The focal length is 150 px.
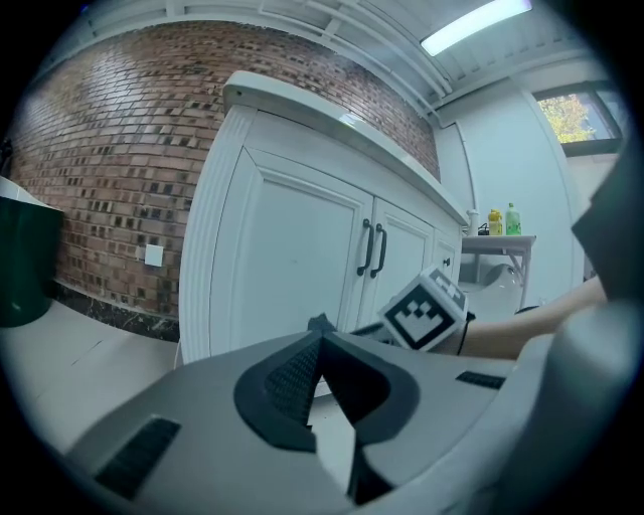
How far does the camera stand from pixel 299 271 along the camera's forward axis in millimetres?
274

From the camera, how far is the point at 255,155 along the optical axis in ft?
0.733

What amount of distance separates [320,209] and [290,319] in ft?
0.713

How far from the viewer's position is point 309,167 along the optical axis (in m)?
0.269

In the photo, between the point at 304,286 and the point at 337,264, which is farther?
the point at 337,264

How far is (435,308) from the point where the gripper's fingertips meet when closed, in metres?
0.095

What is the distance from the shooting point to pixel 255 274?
23.9cm

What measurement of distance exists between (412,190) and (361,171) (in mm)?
203

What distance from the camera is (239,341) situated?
0.750ft

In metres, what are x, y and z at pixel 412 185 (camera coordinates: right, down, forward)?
(0.279, -0.216, 0.406)

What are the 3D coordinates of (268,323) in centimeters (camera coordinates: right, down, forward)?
(-9.6, 12.3, 25.1)

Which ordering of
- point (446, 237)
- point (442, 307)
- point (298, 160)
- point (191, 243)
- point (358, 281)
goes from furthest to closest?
point (446, 237) > point (358, 281) > point (298, 160) > point (191, 243) > point (442, 307)

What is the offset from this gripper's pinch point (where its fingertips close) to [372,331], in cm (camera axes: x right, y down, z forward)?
(5.8, 4.6, 7.0)

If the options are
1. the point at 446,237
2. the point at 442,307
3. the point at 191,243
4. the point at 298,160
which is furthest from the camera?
the point at 446,237

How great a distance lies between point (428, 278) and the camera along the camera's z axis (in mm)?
125

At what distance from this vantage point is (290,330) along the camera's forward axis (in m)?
0.270

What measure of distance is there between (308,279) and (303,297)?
0.117 feet

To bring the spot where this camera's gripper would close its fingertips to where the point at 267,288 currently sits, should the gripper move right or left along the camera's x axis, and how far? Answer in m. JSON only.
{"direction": "left", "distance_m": 0.102}

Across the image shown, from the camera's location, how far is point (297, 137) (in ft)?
0.830

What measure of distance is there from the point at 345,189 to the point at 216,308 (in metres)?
0.331

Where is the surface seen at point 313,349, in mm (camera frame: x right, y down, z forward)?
(-5, 61, 88)

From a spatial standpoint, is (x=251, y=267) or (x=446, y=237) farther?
(x=446, y=237)

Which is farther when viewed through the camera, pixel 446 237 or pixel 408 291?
pixel 446 237

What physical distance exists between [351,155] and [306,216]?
18.8cm

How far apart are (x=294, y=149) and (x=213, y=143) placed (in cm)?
14.5

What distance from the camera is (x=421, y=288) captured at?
0.125 meters

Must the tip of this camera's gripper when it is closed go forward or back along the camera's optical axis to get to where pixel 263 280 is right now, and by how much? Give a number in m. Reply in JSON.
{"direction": "forward", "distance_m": 0.136}
